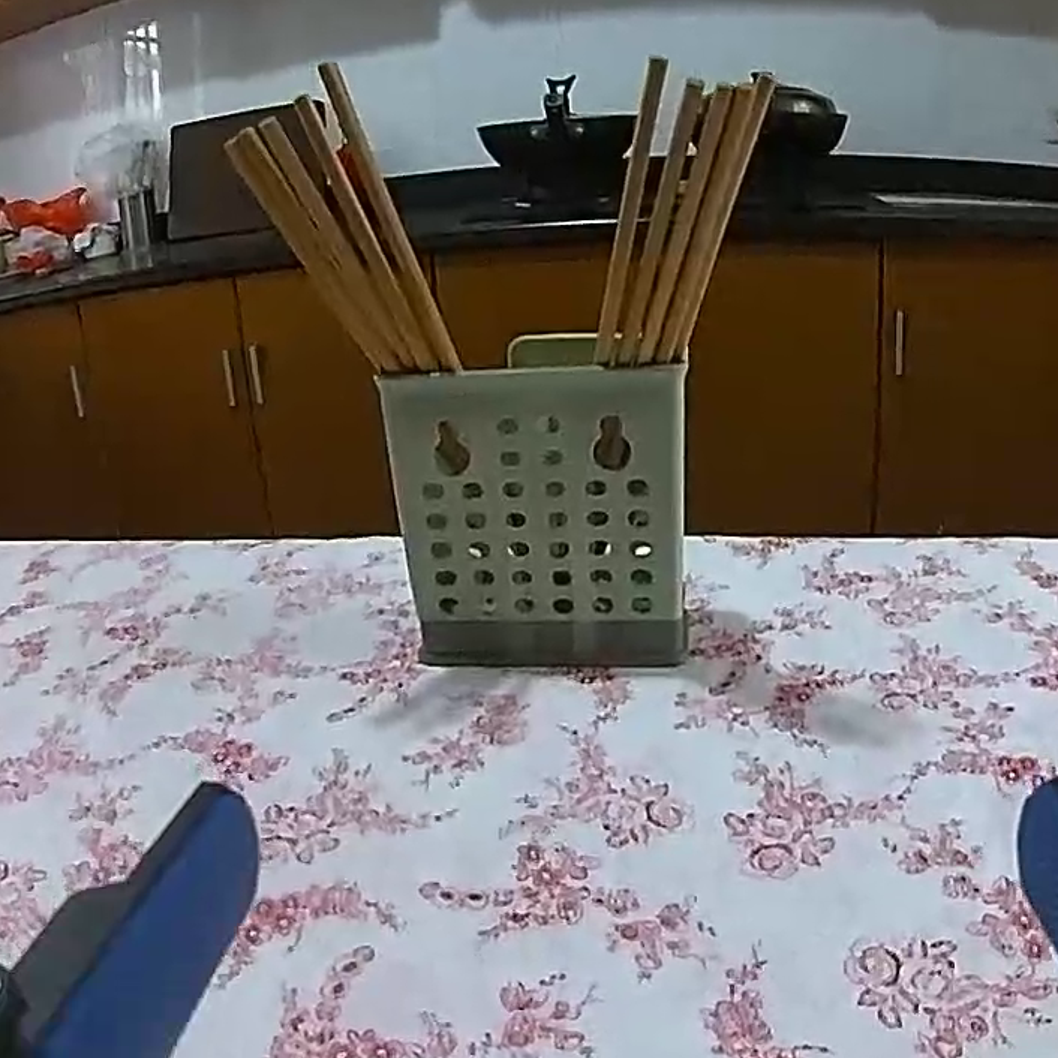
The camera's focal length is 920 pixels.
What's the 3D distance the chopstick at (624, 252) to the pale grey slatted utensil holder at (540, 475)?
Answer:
105 mm
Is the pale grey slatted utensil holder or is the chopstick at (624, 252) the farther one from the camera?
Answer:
The pale grey slatted utensil holder
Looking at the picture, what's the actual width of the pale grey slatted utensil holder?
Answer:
128 mm
